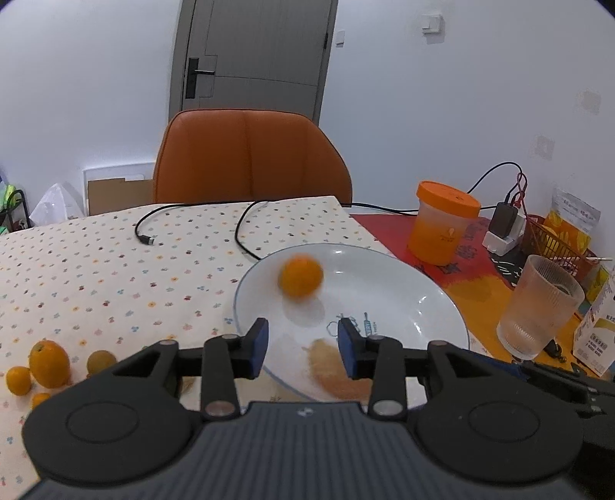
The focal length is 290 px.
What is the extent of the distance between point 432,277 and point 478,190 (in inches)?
22.69

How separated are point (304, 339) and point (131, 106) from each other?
1.58m

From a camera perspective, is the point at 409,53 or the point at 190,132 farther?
the point at 409,53

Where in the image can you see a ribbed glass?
[538, 308]

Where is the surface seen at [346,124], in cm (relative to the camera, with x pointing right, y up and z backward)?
(21.8, 69.6, -137.7)

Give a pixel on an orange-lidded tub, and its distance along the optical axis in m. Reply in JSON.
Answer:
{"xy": [442, 223], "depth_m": 0.370}

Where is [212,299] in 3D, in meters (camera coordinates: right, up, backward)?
(-0.091, -0.042, -0.270)

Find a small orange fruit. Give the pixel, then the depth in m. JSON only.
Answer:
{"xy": [301, 278], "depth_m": 0.261}

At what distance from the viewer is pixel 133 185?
4.373 ft

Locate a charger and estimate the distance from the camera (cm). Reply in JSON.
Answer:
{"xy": [504, 227], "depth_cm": 46.9}

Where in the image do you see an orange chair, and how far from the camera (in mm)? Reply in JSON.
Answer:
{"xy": [250, 158], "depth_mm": 618}

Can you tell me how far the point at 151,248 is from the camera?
1.081 ft

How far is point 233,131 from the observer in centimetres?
57.4

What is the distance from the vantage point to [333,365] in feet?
0.71

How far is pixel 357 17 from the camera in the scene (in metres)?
1.10

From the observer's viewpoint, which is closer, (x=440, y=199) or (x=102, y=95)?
(x=440, y=199)

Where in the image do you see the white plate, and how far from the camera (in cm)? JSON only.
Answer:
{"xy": [415, 304], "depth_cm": 28.0}

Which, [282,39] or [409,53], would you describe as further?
[282,39]

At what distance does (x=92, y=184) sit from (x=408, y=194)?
1598mm

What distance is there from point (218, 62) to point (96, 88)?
0.70 metres

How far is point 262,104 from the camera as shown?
1455 millimetres

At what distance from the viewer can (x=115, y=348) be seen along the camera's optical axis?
0.20 metres

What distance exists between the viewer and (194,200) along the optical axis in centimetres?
49.5
